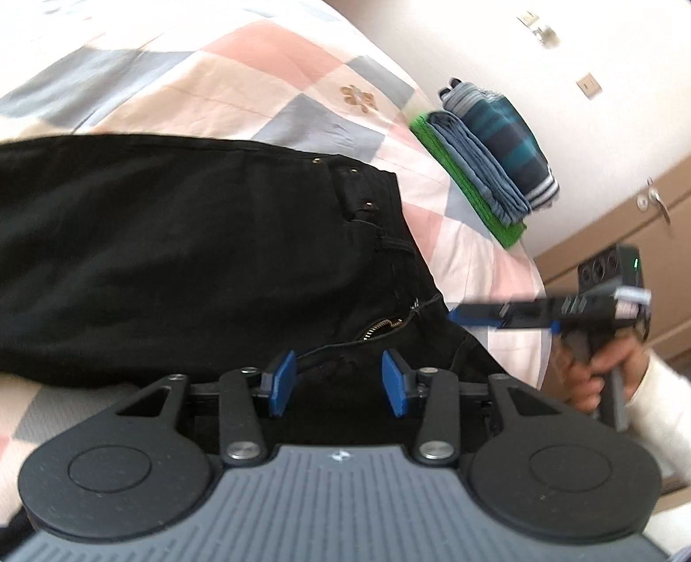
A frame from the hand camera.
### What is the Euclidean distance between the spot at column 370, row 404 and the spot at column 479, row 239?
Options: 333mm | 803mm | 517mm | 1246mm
333mm

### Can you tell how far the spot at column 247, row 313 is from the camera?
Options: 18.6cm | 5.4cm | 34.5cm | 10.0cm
18.6cm

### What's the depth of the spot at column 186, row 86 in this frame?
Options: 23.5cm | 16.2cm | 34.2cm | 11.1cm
23.5cm

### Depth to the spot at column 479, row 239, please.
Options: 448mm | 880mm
448mm

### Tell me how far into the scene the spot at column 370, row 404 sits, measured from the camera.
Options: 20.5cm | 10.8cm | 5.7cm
20.5cm

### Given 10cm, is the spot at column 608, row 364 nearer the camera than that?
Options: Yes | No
No

